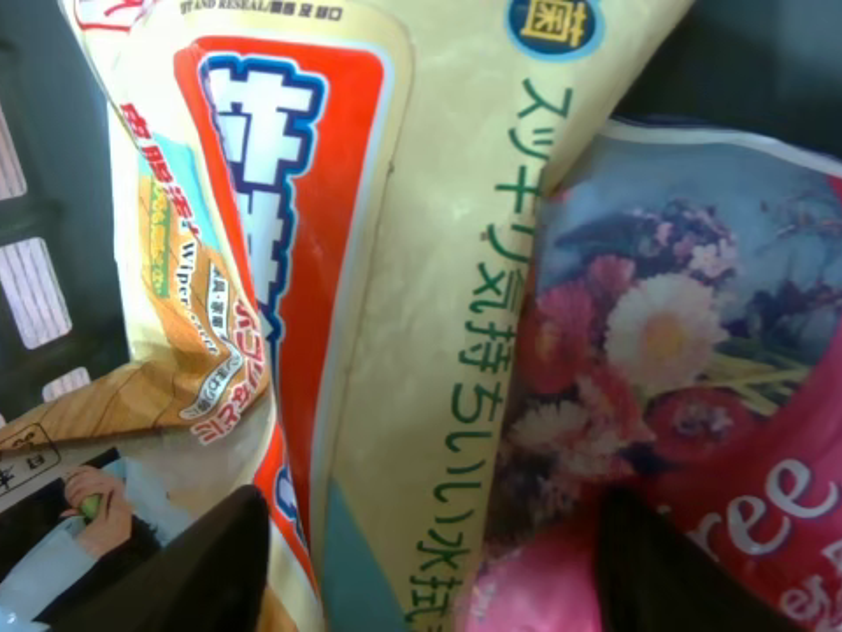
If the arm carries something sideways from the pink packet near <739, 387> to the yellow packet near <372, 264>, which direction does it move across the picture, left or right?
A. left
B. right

A.

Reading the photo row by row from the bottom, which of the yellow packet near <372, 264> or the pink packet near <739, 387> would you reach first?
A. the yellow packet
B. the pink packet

B.

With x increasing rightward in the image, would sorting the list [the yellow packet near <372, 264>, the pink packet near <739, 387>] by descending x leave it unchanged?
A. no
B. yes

A.

